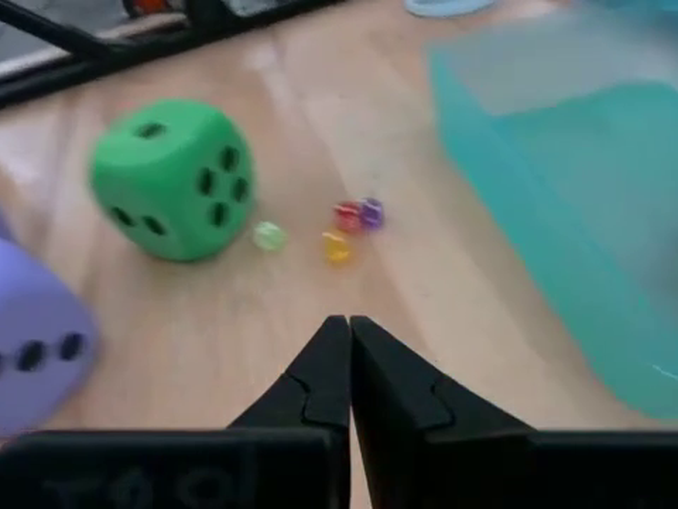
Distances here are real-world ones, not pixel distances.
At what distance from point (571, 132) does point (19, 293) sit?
362 millimetres

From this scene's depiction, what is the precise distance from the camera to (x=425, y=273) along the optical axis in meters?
0.28

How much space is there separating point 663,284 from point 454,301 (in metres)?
0.10

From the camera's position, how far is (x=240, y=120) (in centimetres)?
42.7

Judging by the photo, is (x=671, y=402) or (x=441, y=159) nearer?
(x=671, y=402)

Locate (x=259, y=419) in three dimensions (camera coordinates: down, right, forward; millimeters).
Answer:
(22, -11, 60)

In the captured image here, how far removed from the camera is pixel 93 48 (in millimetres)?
534

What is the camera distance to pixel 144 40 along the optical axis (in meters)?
0.55

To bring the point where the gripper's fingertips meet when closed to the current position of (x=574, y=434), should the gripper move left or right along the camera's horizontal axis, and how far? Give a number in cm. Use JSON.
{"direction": "right", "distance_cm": 1.7}

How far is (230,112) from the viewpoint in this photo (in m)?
0.44

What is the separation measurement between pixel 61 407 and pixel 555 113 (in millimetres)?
389

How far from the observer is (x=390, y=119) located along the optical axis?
38.9 centimetres

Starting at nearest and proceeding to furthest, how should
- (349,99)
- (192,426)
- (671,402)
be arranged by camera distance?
(671,402), (192,426), (349,99)

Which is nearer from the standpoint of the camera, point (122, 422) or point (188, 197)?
point (122, 422)

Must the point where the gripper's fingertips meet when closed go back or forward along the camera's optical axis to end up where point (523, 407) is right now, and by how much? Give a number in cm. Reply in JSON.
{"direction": "forward", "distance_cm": 10.4}

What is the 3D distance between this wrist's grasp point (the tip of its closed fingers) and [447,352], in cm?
14.2

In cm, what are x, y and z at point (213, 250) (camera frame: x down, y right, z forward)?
(-0.2, -8.4, 30.1)

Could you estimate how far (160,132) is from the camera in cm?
27.8

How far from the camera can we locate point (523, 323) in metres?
0.24

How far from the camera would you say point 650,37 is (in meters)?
0.35

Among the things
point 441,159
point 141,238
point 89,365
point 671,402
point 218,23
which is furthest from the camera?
point 218,23

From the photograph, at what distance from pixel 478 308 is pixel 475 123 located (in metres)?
0.11

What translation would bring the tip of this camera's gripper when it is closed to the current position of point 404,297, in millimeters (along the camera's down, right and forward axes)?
(6, 35, 155)

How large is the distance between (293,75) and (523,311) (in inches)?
13.47

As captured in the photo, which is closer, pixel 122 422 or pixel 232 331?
pixel 122 422

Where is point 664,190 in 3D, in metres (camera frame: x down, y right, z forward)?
(-0.039, 0.195, 0.290)

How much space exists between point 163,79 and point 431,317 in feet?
1.44
